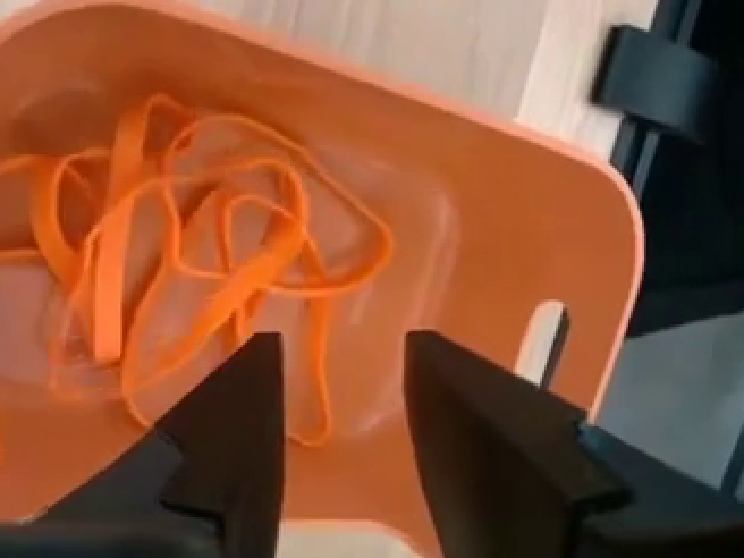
how far left right up down to get on the orange basket located at (495,189)
No need to be exact.

5 cm right / 0 cm up

15 cm forward along the gripper axis — would that still leave it short of the orange basket located at (495,189)? (yes/no)

no

